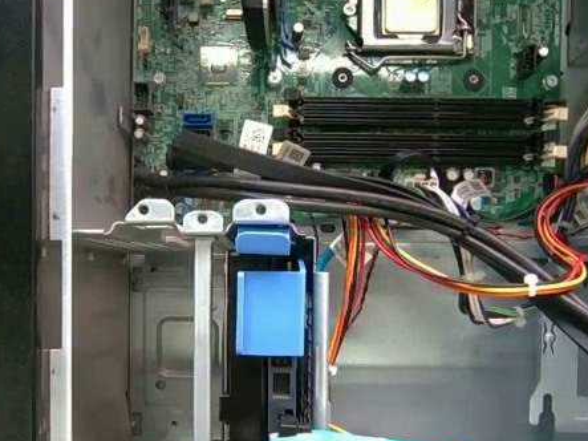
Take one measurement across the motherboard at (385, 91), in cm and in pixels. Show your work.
True size ≈ 24.4 cm
Endpoints: (136, 91), (560, 91)
Size in the image = 560 − 136 = 424 px
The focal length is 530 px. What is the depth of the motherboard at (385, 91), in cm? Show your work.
Depth = focal length × true size ÷ size in the image = 530 × 24.4 ÷ 424 = 30.5 cm
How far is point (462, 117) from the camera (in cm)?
29.3
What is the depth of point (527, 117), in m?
0.292
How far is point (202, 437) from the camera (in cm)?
16.7
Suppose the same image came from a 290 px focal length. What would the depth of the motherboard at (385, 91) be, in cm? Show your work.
Depth = focal length × true size ÷ size in the image = 290 × 24.4 ÷ 424 = 16.7 cm
